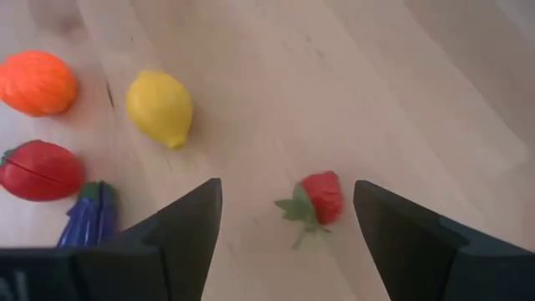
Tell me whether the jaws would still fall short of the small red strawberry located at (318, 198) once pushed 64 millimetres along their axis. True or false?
false
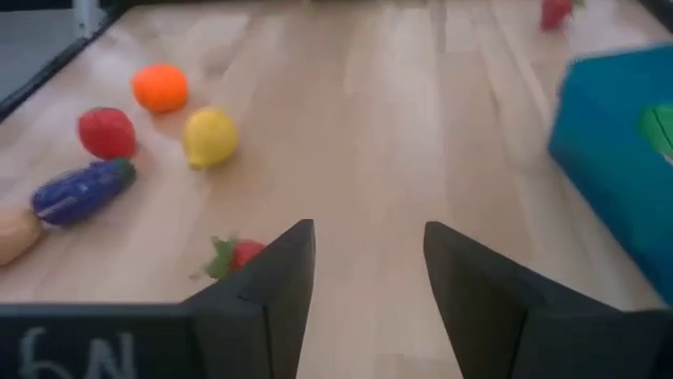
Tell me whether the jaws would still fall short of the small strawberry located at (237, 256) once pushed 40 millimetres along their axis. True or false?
true
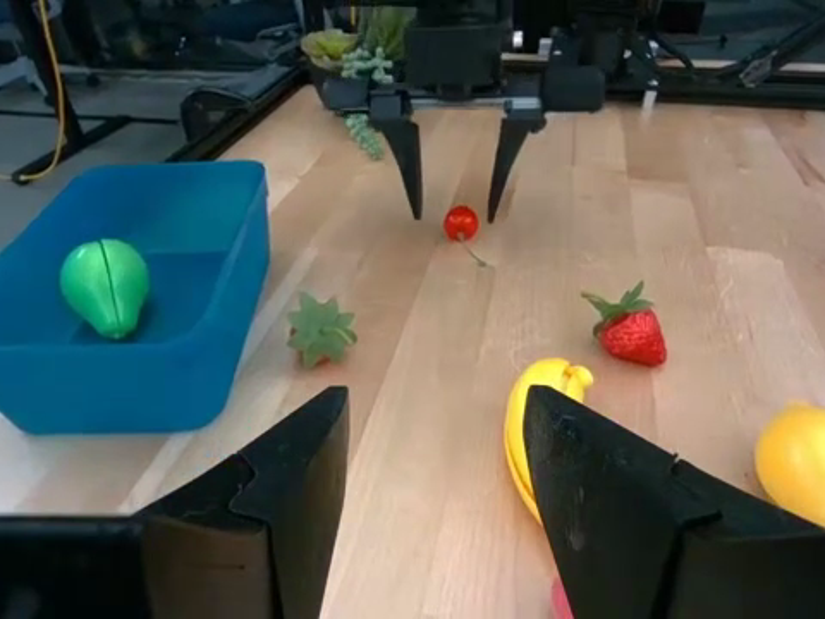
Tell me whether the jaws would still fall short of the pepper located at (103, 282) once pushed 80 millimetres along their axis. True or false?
true
